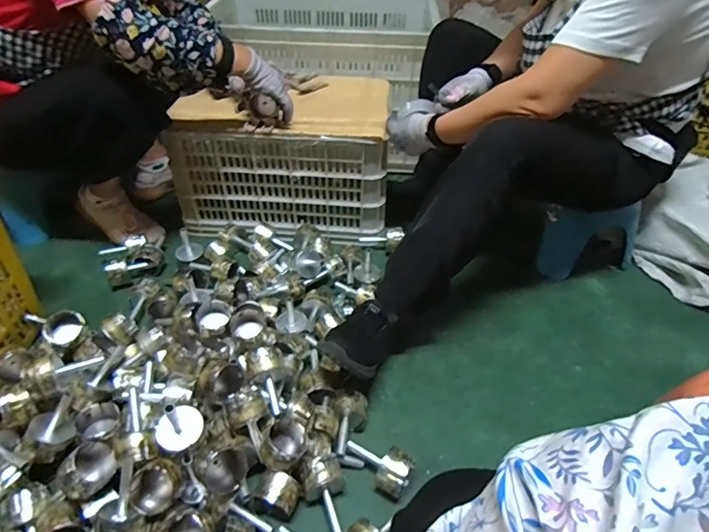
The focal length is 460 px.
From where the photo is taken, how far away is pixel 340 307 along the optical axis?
98.4cm

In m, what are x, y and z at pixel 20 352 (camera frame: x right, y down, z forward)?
(-0.540, 0.140, 0.750)

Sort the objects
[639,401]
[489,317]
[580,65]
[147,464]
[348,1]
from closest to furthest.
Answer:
[147,464] → [580,65] → [639,401] → [489,317] → [348,1]

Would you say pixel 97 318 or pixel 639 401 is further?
pixel 97 318

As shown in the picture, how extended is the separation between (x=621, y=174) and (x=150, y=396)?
0.91 metres

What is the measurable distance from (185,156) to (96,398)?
57.4 centimetres

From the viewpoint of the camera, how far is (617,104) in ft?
2.83

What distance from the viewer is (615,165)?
2.836 ft

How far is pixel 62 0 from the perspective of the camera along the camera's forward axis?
0.77 m

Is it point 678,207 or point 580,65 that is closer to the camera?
point 580,65

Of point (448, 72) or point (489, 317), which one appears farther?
point (448, 72)

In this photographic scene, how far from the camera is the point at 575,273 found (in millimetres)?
1086

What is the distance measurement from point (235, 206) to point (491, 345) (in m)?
0.68

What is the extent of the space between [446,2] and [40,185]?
194.5 centimetres

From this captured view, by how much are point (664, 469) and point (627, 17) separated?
736 millimetres

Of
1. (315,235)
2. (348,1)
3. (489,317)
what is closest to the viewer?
(489,317)

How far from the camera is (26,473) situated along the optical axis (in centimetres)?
67.7

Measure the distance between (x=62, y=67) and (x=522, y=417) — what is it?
3.601 ft

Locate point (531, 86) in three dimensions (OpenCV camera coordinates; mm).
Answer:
(296, -300, 772)

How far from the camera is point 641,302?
1.04 meters

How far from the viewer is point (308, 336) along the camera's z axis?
0.88m

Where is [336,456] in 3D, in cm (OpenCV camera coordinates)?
(-2.8, 29.7, 72.2)

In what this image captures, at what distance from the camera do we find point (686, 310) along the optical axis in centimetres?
102.1
